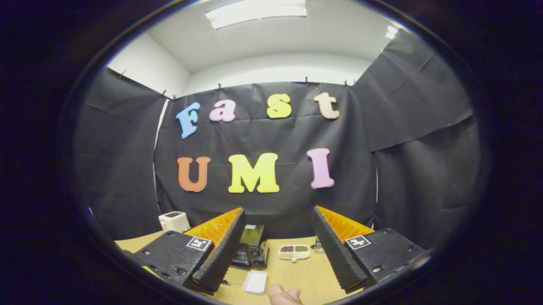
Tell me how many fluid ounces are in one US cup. 8 fluid ounces
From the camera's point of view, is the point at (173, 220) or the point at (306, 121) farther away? point at (306, 121)
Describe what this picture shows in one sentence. A fisheye view shows two gripper fingers with orange and black parts over a wooden table with a few items on it, in front of black curtains bearing colourful letters that spell "Fast UMI".
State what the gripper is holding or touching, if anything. The gripper is open and doesn't appear to be holding anything.
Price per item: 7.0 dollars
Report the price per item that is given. The price per item is 7.0 dollars.
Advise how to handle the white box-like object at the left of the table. Grip its sides gently and lift it level.
